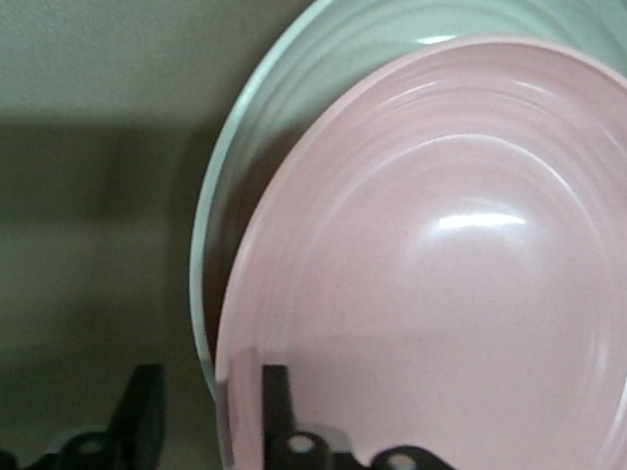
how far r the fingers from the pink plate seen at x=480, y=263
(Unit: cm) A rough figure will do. 9 centimetres
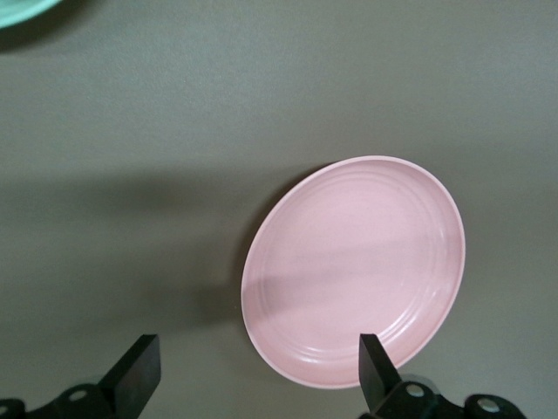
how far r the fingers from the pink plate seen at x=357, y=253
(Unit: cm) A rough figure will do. 15 centimetres
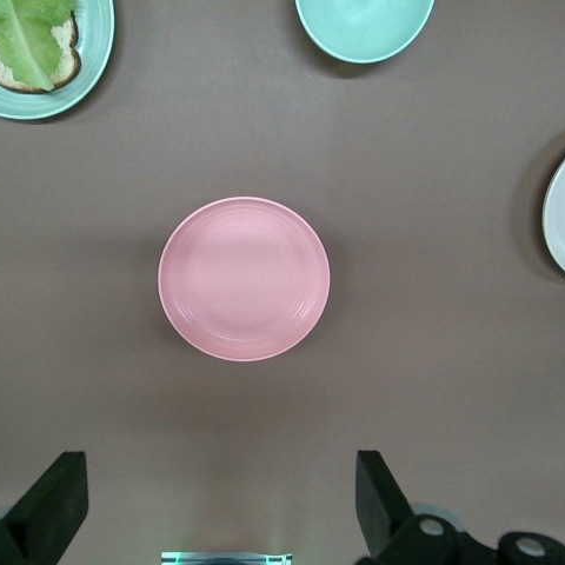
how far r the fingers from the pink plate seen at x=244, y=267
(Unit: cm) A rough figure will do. 39 centimetres
